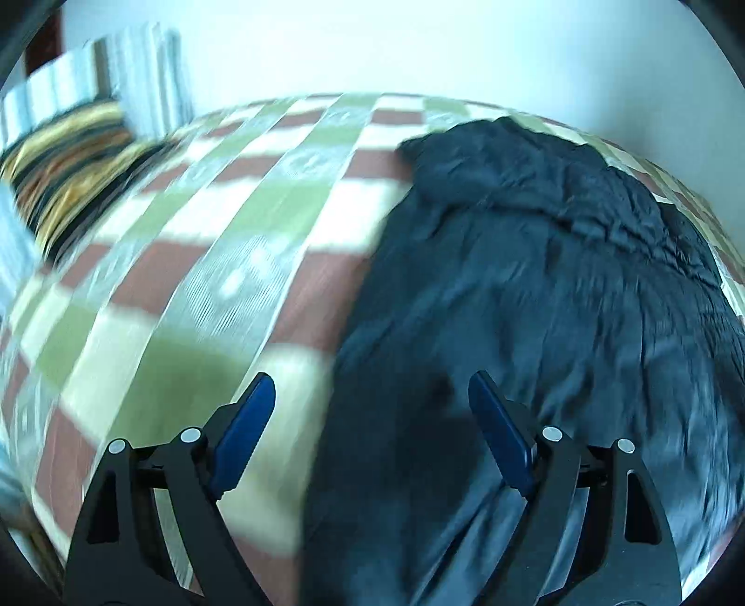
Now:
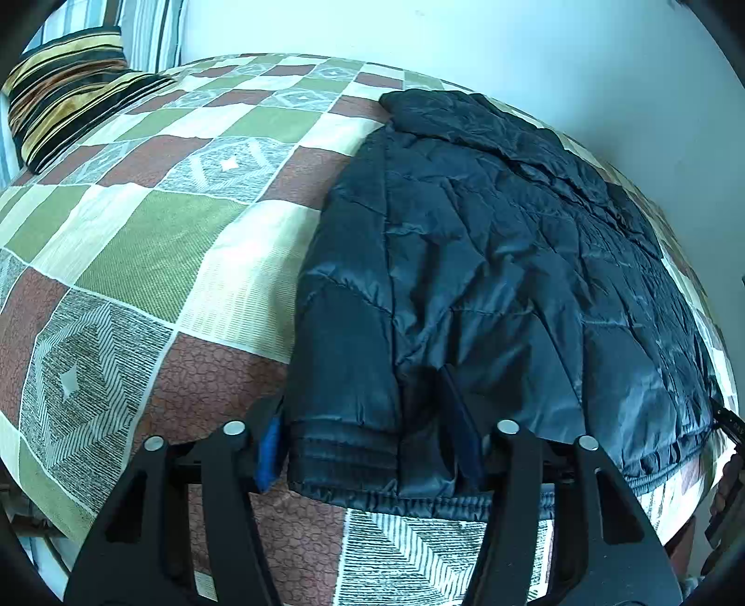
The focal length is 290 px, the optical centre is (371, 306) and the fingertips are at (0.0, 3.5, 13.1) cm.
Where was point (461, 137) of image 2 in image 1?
[497, 201]
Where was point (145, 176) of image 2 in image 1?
[151, 297]
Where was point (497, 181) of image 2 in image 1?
[547, 264]
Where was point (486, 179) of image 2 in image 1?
[535, 266]
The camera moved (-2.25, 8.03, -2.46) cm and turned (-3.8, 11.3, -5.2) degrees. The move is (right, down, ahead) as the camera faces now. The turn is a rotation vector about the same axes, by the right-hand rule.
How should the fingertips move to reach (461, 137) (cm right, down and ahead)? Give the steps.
Match in image 1: (497, 201)
Lens distortion: too large to triangulate
Estimated depth ≈ 25.6 cm
Right of the camera ≈ 9.4 cm
Down from the camera ≈ -17.7 cm
Offset = (right, down, depth) - fingertips = (9.4, -17.7, 25.6) - (0.0, 3.5, 13.1) = (9.4, -21.2, 12.5) cm
If I closed now, would that point be between the fingertips? no
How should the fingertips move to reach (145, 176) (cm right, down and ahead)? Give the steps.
Match in image 1: (151, 297)
Lens distortion: too large to triangulate
Estimated depth ≈ 18.3 cm
Right of the camera ≈ -20.6 cm
Down from the camera ≈ -11.8 cm
Offset = (right, down, depth) - fingertips = (-20.6, -11.8, 18.3) - (0.0, 3.5, 13.1) = (-20.6, -15.3, 5.2) cm
If I closed now, would that point be between the fingertips? no
